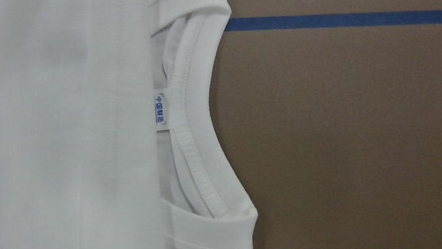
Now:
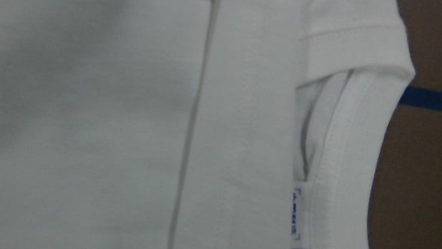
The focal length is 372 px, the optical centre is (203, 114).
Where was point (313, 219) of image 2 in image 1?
[171, 110]
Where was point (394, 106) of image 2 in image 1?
[221, 32]
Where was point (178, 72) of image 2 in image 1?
[77, 37]
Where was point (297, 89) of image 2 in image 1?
[155, 33]
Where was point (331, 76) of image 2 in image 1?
[174, 21]
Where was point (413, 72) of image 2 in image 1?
[229, 8]
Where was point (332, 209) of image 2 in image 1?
[184, 102]
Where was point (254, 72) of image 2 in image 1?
[123, 28]
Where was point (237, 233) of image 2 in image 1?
[122, 124]
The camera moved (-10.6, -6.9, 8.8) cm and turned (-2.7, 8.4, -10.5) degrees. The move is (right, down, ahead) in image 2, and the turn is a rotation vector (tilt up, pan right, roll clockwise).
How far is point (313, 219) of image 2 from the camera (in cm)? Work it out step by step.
In image 1: (171, 110)
Lens distortion: small
Without the rotation = (171, 110) rotated by (2.7, -8.4, 10.5) degrees = (118, 81)
Disparity in x = 118 − 313 = -195 px
Pixels from centre = 118 − 203 = -85 px
Depth = (focal length × move right − pixels from centre × move ahead) / disparity = (372 × (-10.6) − (-85) × 8.8) / (-195) = (-3943.2 − (-748)) / (-195) = -3195.2 / (-195) = 16.4 cm
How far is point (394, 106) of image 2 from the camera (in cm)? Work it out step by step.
In image 1: (221, 32)
Lens distortion: small
Without the rotation = (221, 32) rotated by (2.7, -8.4, 10.5) degrees = (183, 13)
Disparity in x = 183 − 394 = -211 px
Pixels from centre = 183 − 203 = -20 px
Depth = (focal length × move right − pixels from centre × move ahead) / disparity = (372 × (-10.6) − (-20) × 8.8) / (-211) = (-3943.2 − (-176)) / (-211) = -3767.2 / (-211) = 17.9 cm
